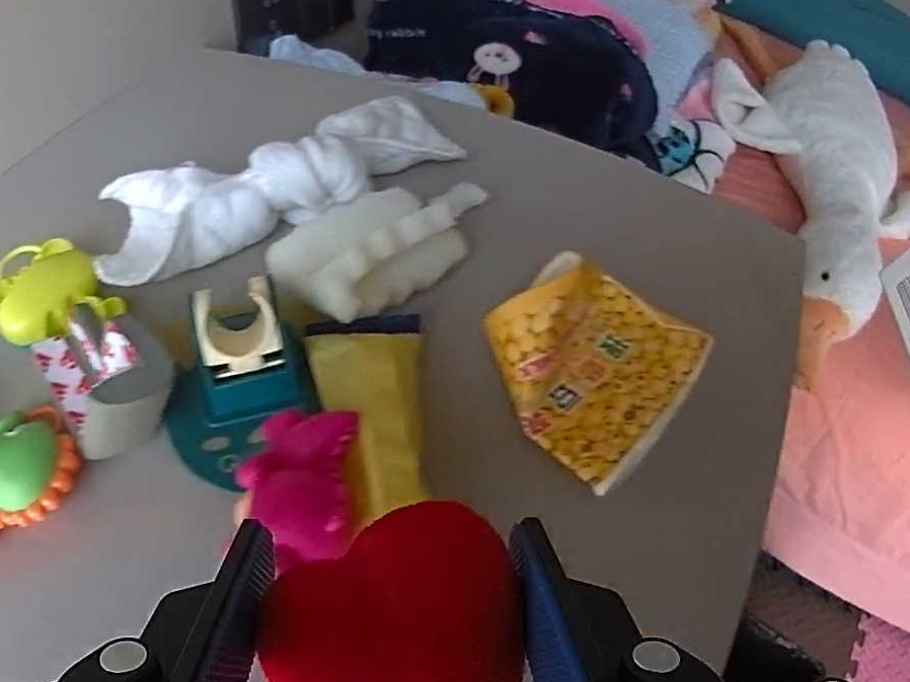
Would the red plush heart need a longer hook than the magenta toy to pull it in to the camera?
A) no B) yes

A

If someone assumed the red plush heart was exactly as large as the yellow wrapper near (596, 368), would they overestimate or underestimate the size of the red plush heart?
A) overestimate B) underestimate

A

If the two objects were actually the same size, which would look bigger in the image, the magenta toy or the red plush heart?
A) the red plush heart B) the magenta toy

A

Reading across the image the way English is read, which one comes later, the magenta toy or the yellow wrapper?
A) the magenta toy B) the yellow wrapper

B

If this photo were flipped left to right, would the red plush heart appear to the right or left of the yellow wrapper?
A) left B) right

B

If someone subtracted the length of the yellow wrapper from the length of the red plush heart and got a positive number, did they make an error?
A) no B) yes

B

